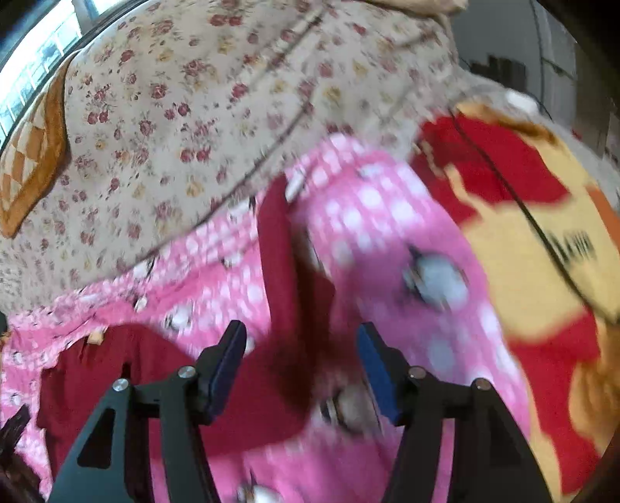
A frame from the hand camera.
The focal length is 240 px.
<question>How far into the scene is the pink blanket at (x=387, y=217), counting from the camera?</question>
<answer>17.4 cm</answer>
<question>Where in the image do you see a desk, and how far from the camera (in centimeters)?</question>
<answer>The camera can't see the desk from here.</answer>
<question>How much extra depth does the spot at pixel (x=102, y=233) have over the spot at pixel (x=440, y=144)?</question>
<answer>10.8 cm</answer>
